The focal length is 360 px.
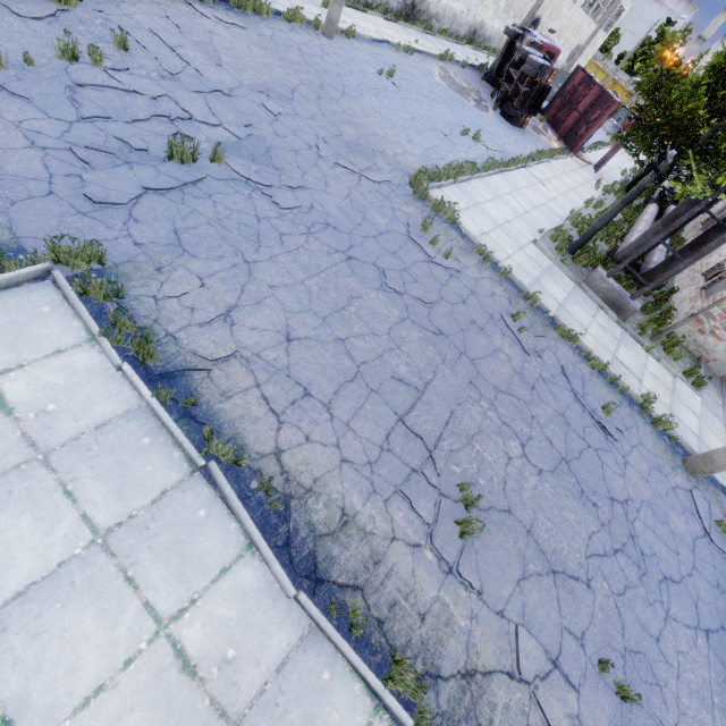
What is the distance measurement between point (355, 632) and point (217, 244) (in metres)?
5.66

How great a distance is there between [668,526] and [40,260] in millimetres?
11164

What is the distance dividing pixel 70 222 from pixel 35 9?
19.0 ft

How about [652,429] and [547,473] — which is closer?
[547,473]

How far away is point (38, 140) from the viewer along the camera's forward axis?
17.9ft

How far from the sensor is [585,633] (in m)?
5.04

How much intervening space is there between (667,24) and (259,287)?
297 ft

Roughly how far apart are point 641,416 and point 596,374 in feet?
4.81

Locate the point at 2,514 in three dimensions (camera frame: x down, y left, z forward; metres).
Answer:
(1.32, 3.14, 3.16)

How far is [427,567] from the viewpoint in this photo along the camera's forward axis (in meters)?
4.56

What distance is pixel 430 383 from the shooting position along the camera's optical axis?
20.6 ft

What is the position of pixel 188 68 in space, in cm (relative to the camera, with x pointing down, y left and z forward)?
(-673, 398, 830)

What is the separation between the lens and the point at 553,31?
2220cm

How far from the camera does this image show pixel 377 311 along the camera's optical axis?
675cm

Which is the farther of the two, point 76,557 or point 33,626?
point 76,557

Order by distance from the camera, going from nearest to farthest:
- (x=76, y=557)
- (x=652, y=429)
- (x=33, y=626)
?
(x=33, y=626), (x=76, y=557), (x=652, y=429)

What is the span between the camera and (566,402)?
788cm

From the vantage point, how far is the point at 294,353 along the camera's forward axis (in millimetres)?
5422

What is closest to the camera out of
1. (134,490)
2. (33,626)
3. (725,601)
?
(33,626)

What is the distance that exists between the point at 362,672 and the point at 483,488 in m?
2.99

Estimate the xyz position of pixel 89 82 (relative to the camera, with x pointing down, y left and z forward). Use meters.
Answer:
(-5.09, 4.97, 6.58)

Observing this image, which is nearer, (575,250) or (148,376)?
(148,376)

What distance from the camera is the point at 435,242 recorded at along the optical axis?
349 inches
